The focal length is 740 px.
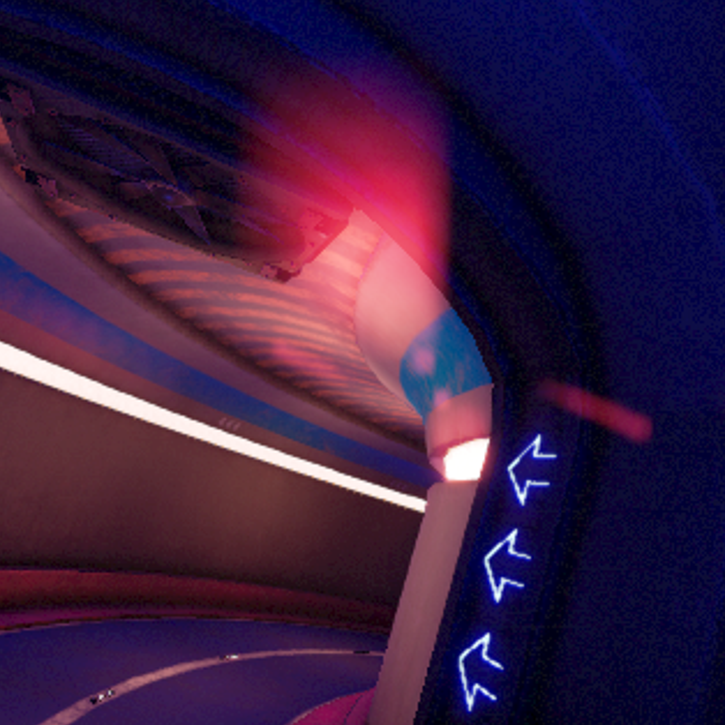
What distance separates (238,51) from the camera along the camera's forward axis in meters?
9.64

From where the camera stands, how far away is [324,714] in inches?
929

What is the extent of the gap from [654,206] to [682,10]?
73.8 inches

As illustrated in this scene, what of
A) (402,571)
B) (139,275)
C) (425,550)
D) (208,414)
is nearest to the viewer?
(425,550)

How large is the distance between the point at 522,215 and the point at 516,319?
6.48 feet

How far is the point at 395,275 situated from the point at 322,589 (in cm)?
3429

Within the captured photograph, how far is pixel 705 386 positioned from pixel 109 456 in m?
27.6

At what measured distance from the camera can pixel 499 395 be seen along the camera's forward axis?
1137 cm

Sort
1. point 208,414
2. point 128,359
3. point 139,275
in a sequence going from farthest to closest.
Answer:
point 208,414, point 128,359, point 139,275

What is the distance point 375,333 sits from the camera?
18127 mm

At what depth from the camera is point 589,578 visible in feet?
27.5

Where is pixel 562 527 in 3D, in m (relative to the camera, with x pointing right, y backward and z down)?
(2.51, -8.92, 2.06)

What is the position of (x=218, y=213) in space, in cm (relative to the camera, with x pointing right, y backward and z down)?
(-290, -1577, -306)

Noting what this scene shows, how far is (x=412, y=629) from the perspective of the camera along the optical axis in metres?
15.1

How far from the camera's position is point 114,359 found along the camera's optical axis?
28949 mm

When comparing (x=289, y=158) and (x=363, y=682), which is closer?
(x=289, y=158)

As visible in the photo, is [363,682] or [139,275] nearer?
[139,275]

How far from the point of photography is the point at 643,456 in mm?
8224

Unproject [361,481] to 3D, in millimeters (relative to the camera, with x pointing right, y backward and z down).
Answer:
(130, -46243, 7489)

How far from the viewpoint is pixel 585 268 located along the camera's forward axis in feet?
29.7

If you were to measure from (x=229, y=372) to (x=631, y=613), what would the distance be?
27028mm

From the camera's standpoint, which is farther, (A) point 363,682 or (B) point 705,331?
(A) point 363,682

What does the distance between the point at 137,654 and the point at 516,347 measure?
20176 mm
